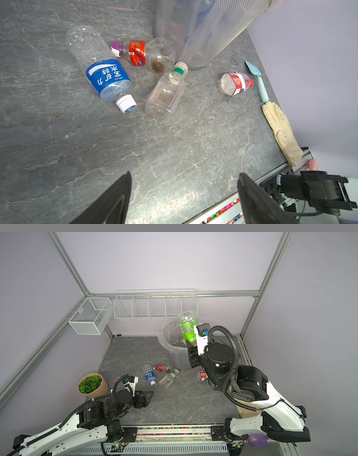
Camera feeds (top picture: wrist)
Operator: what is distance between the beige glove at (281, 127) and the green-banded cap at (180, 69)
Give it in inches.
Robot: 19.0 in
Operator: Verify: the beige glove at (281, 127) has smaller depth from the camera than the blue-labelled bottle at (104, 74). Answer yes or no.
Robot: No
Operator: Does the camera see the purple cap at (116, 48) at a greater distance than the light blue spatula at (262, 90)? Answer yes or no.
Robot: No
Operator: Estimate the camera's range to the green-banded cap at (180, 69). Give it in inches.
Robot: 13.0 in
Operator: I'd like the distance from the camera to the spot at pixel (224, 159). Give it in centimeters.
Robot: 35.2 cm
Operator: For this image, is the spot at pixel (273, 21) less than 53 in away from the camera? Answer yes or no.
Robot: Yes
